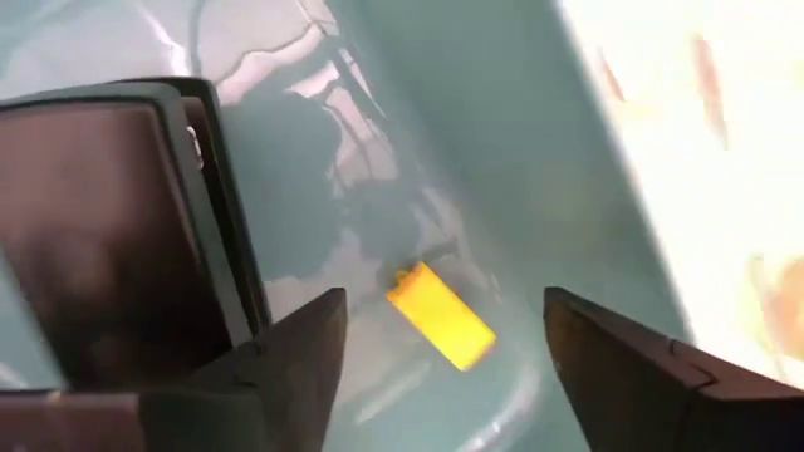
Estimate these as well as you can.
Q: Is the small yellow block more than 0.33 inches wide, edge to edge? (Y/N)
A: Y
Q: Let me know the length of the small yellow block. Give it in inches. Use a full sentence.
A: Taking its longest dimension, the small yellow block measures about 1.7 inches.
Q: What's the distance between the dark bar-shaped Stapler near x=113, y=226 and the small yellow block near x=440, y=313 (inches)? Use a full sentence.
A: The distance of the dark bar-shaped Stapler from the small yellow block is about 4.1 inches.
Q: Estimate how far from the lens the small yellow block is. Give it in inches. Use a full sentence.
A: In this image, the depth of the small yellow block is roughly 5.8 inches.
